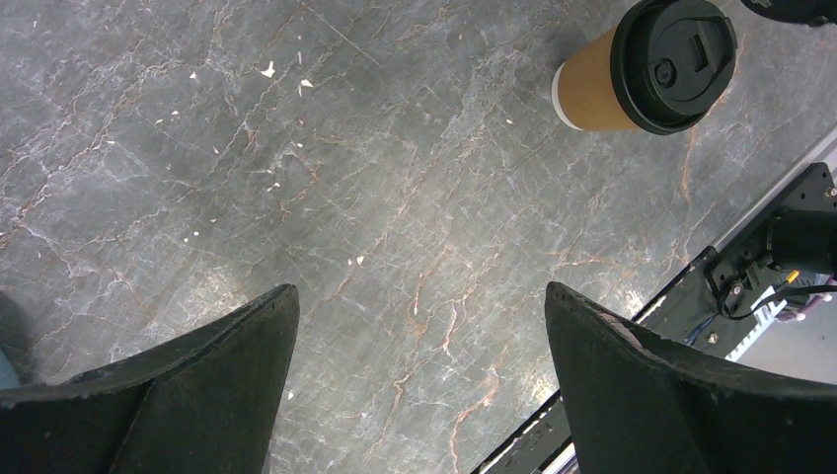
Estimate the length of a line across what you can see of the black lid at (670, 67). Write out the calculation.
Actual span ≈ 8.1 cm
Edge pixels: (611, 67), (733, 67)
Span in the image = 733 - 611 = 122 px
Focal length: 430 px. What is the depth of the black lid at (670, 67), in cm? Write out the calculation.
Depth = focal length · actual span / span in the image = 430 · 8.1 / 122 = 28.5 cm
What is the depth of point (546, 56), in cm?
35.0
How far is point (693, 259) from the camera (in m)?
0.42
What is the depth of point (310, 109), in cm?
29.4
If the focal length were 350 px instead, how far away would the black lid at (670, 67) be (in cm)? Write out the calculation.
Depth = focal length · actual span / span in the image = 350 · 8.1 / 122 = 23.2 cm
